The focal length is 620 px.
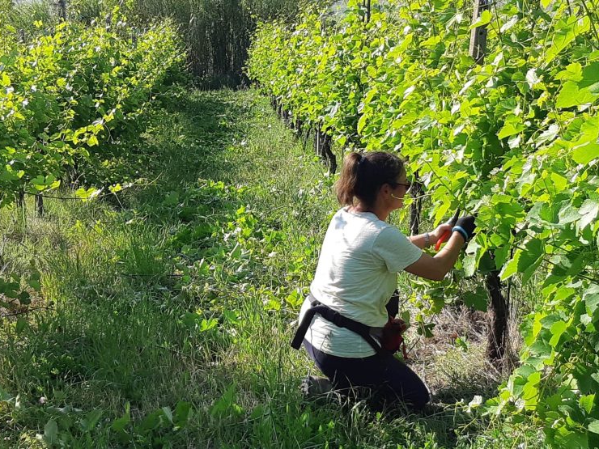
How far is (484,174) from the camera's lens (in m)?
2.45

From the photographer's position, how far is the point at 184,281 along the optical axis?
414 centimetres

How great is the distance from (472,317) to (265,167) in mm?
4775

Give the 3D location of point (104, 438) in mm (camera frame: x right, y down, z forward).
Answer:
(-765, 841, 2463)

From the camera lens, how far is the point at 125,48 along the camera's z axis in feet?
30.7

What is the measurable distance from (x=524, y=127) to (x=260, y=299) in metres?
2.12

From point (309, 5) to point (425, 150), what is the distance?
5515 millimetres

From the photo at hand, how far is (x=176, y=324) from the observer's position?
3567mm

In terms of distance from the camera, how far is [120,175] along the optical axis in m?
6.39

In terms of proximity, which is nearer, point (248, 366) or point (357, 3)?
point (248, 366)

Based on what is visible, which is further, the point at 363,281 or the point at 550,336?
the point at 363,281

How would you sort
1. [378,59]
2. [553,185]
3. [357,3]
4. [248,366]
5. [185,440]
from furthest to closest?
[357,3]
[378,59]
[248,366]
[185,440]
[553,185]

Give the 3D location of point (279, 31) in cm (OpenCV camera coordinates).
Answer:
(-33, -322, 1035)

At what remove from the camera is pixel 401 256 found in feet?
8.35

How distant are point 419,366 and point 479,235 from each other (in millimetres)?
1310

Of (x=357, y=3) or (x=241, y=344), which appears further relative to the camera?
(x=357, y=3)

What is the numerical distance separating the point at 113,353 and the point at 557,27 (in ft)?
8.19

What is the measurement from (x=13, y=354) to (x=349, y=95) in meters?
3.20

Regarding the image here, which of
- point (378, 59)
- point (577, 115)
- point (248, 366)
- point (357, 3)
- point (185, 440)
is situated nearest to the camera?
point (577, 115)

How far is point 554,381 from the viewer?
202 cm

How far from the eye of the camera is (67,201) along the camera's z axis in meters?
6.13

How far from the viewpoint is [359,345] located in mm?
2656

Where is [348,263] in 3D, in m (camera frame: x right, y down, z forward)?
(0.21, 0.17, 2.64)
